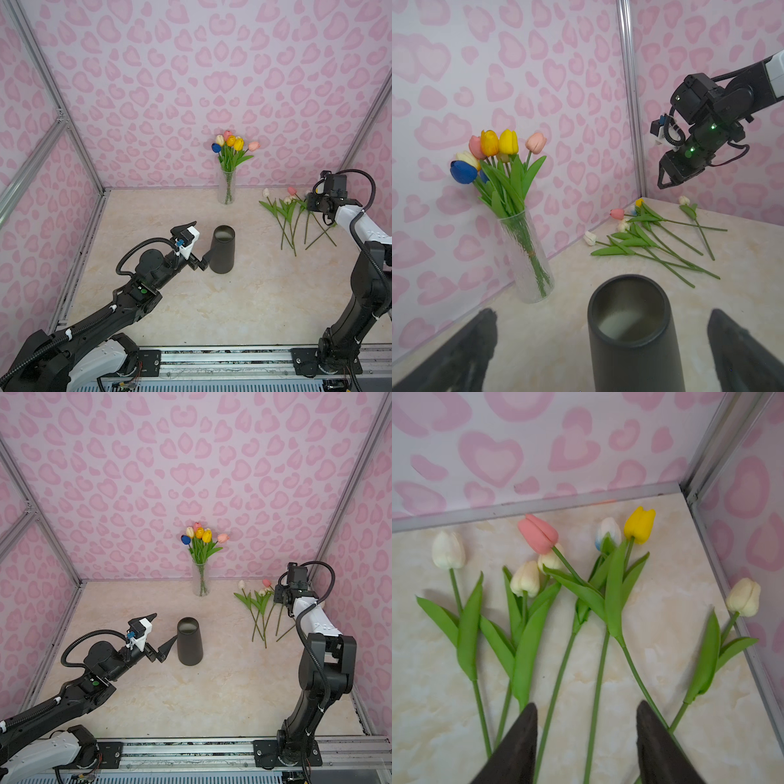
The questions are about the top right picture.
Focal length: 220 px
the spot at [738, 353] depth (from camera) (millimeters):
71
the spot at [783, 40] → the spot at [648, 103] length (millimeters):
378
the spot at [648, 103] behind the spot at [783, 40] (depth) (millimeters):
300
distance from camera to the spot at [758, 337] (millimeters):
331
